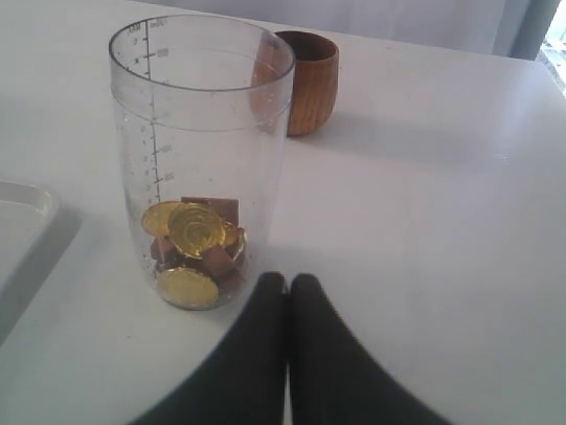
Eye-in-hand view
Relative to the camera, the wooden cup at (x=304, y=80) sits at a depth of 0.43 metres.
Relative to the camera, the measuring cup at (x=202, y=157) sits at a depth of 0.23 metres.
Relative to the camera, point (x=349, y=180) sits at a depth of 0.44 metres.
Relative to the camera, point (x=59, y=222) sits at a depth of 0.37 metres.
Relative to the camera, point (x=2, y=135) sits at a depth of 0.44 metres.
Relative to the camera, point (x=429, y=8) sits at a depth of 0.70 metres.
